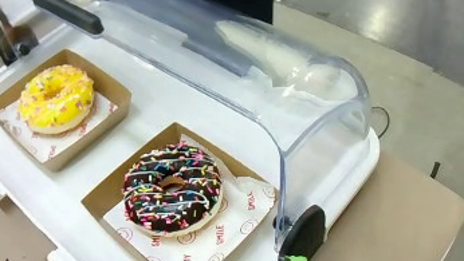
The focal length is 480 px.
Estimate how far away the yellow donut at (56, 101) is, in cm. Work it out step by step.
True span ≈ 9.0 cm
Edges: (30, 126), (84, 72)
Apparent span = √((84 − 30)² + (126 − 72)²) = 76 px
Depth = focal length × true span / apparent span = 480 × 9.0 / 76 = 56.8 cm
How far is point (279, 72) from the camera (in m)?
0.34
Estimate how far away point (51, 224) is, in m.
0.48
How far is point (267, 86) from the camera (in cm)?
32.8
